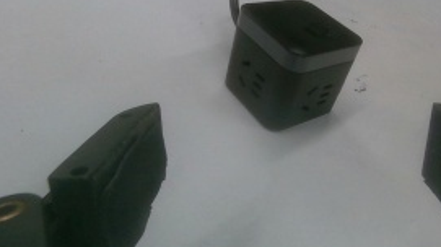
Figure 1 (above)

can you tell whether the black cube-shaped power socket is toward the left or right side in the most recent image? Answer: Right.
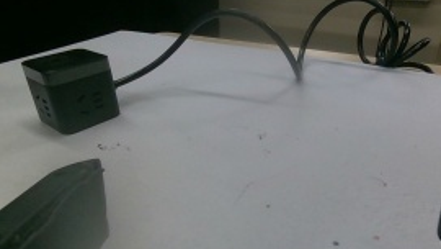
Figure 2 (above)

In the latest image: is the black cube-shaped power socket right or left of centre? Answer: Left.
